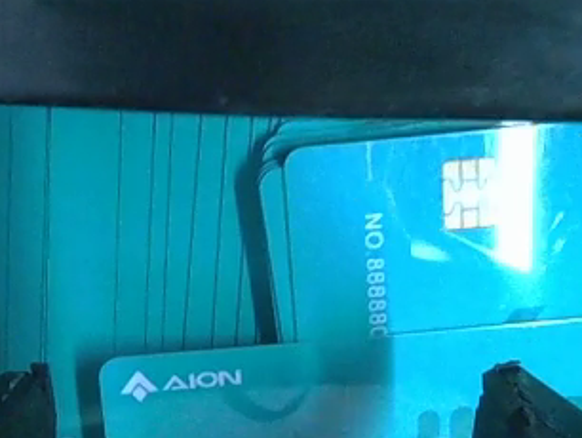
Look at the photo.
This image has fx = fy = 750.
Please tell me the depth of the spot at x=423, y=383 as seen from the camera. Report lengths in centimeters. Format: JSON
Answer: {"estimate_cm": 12.4}
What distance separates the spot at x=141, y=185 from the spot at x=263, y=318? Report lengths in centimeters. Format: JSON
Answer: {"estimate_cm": 2.9}
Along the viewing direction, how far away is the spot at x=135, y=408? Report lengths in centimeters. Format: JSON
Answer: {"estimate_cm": 12.2}
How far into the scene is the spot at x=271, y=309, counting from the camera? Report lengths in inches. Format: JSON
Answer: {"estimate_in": 4.8}
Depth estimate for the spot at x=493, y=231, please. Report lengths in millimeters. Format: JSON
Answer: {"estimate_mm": 117}
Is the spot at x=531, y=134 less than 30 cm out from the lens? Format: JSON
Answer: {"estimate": true}
